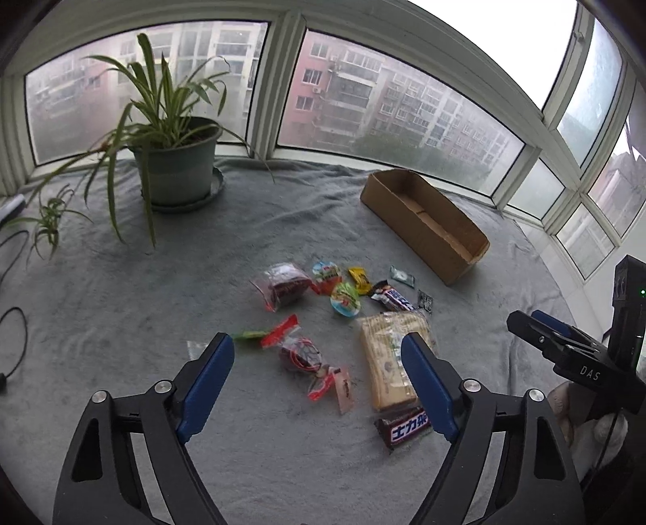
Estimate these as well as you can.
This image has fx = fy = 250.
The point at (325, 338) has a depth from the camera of 277 mm.
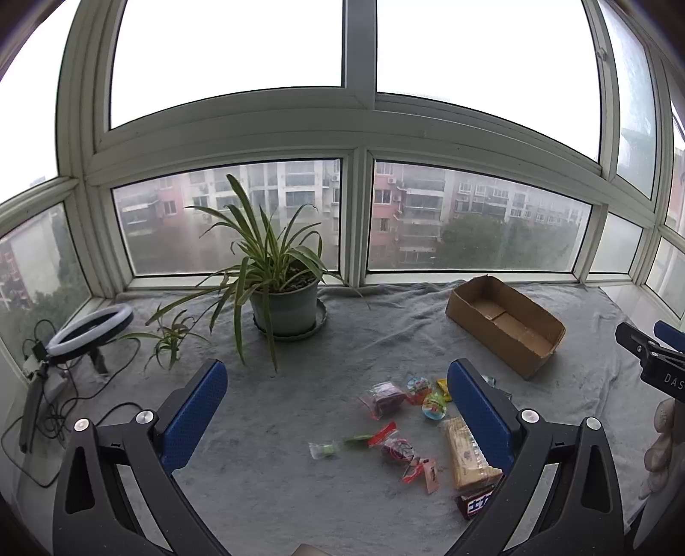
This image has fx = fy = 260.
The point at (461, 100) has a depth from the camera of 454 mm.
